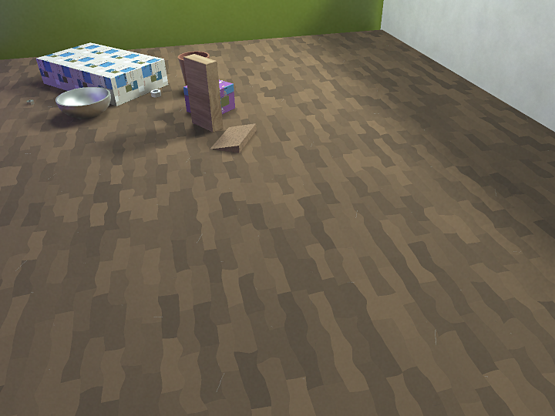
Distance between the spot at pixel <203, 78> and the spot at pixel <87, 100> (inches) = 11.8 inches
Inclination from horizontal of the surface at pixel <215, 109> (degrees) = 90°
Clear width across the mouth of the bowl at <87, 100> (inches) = 3.7 inches
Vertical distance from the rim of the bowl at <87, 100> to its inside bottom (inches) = 1.4 inches
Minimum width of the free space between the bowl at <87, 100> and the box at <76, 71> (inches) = 0.3 inches
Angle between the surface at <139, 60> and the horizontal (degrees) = 0°
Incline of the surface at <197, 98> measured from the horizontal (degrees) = 90°
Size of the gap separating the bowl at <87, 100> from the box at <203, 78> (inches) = 6.6 inches
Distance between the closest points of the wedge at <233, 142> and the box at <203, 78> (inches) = 0.3 inches
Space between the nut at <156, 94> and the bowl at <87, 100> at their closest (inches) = 3.5 inches
